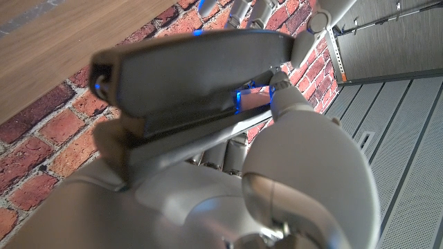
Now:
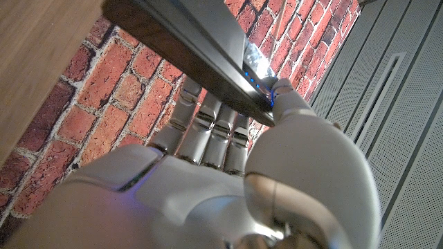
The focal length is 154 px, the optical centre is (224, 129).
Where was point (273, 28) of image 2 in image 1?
hidden
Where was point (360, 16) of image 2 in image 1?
[340, 95]
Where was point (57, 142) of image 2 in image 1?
[34, 138]
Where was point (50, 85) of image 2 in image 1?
[53, 85]
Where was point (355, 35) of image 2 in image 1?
[335, 109]
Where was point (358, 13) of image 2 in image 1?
[336, 92]
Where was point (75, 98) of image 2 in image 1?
[71, 102]
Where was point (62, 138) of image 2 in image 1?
[42, 136]
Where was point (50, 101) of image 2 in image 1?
[45, 99]
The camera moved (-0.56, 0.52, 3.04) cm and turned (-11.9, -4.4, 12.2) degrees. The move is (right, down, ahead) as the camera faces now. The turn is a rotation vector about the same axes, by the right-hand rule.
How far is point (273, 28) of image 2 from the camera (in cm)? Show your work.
In image 1: hidden, so can't triangulate
Depth by eye ~ 63.2 cm
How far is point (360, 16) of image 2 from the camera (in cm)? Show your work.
In image 1: (340, 95)
Lens distortion: small, but non-square pixels can throw off triangulation
Depth by eye ~ 156.1 cm
